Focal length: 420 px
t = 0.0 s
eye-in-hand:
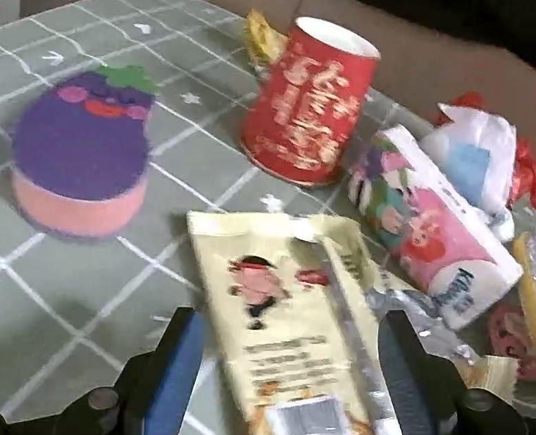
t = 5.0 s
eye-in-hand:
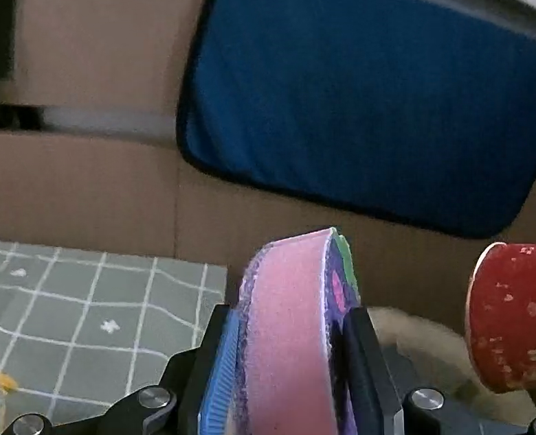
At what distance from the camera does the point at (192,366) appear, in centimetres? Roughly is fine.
9 centimetres

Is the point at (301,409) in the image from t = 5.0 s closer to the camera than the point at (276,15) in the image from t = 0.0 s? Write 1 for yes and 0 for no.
1

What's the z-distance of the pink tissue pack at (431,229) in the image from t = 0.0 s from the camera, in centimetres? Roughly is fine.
20 centimetres

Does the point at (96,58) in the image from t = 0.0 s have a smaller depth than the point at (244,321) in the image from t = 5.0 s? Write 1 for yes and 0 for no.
0

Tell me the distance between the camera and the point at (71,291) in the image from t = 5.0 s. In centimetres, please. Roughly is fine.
33 centimetres

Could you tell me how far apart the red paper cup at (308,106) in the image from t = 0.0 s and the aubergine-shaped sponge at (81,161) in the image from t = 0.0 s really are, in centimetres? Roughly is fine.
12 centimetres

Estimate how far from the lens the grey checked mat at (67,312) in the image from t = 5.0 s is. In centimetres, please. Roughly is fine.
30 centimetres

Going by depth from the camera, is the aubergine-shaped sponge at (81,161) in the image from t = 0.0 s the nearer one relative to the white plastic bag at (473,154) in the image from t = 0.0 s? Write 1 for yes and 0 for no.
1

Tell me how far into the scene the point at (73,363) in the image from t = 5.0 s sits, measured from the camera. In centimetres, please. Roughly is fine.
26 centimetres

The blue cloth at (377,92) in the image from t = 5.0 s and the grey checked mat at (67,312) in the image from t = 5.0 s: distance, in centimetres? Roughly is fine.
31 centimetres

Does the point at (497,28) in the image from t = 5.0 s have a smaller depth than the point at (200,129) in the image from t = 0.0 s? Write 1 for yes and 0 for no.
0

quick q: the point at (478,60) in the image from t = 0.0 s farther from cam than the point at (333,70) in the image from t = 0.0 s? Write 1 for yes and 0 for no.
1

